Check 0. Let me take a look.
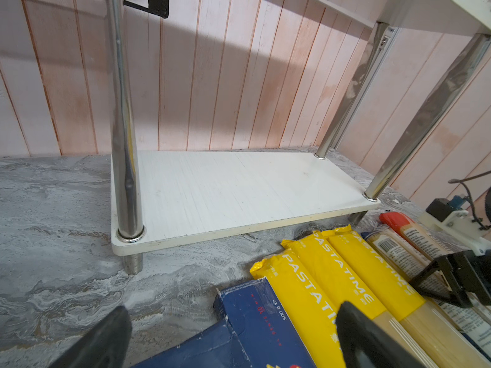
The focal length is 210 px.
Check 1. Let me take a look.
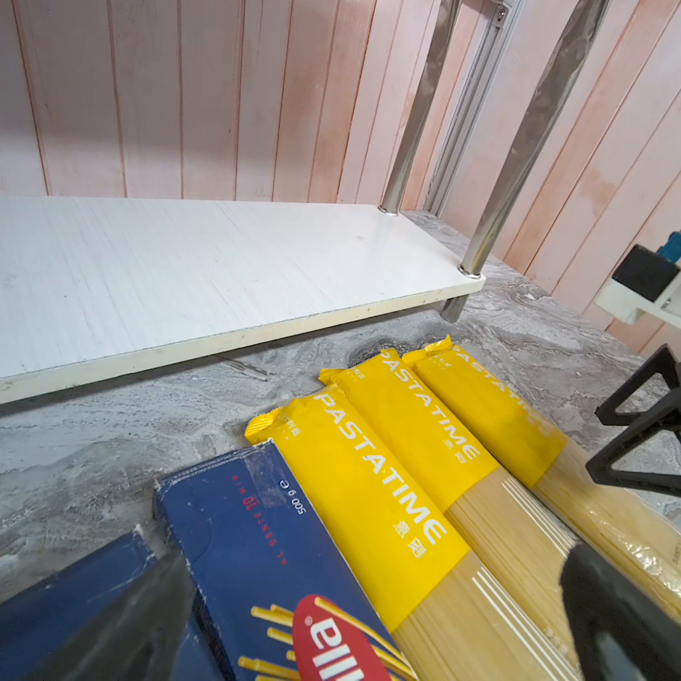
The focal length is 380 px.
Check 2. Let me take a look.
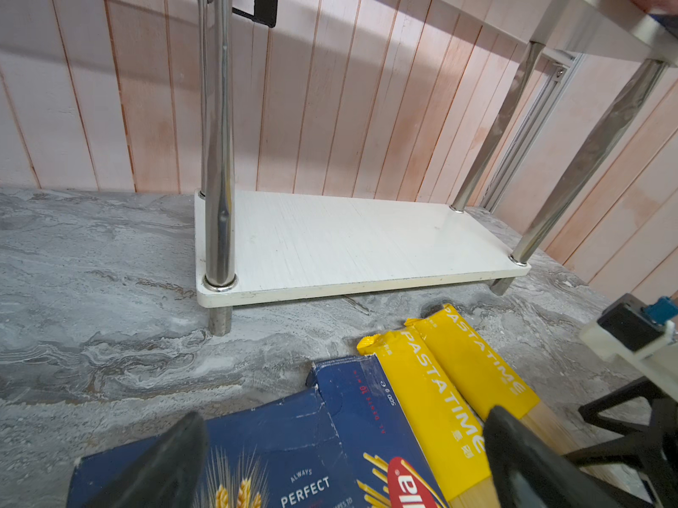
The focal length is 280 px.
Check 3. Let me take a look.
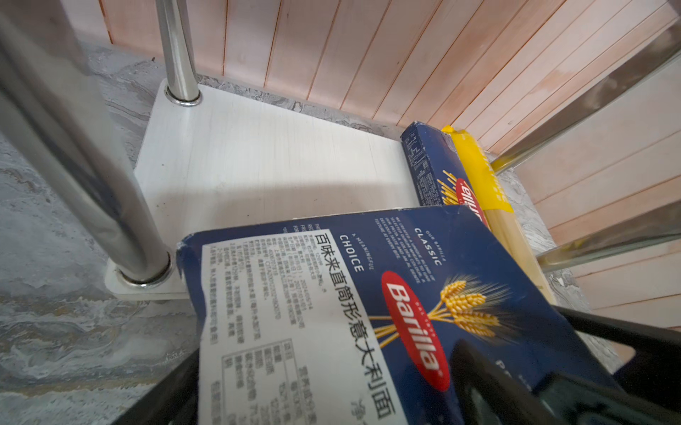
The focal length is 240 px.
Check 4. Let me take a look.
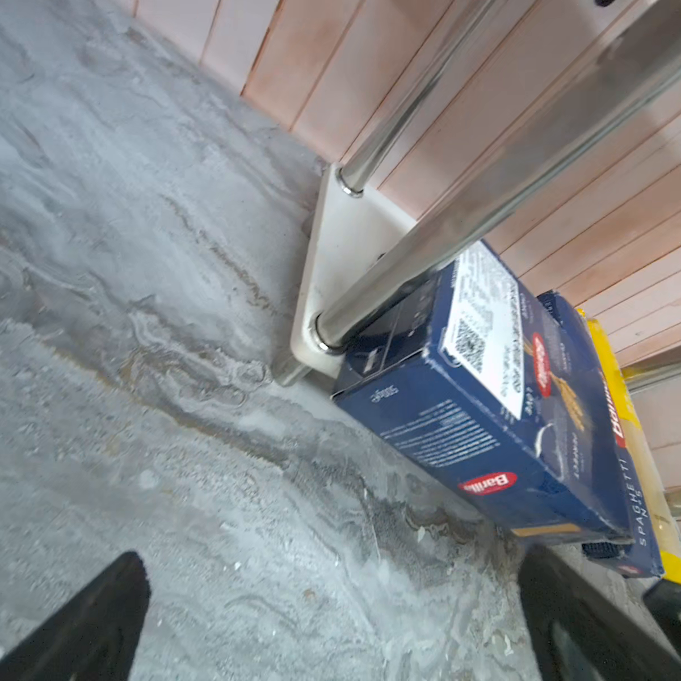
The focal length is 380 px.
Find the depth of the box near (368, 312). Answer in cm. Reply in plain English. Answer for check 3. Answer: Roughly 10.1 cm from the viewpoint.
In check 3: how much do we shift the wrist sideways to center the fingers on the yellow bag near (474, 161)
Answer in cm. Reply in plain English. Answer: Something like 20.5 cm right.
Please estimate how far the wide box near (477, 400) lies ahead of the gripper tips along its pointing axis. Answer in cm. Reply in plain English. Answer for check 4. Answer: Around 9.3 cm forward.
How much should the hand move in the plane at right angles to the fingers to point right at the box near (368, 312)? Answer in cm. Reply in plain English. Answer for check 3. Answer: 1.4 cm right and 0.9 cm up should do it.
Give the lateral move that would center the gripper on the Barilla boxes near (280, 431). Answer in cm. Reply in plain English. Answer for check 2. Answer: My estimate is 4.0 cm left.
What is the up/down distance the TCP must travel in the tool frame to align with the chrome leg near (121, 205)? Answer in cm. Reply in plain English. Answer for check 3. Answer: 5.2 cm up in the tool frame.
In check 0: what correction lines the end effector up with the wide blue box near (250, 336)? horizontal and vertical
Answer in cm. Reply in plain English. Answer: Move 1.7 cm right and 12.7 cm down to align with the wide blue box near (250, 336).
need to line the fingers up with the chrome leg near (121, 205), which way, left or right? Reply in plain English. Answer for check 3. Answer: Left, judging by the image.
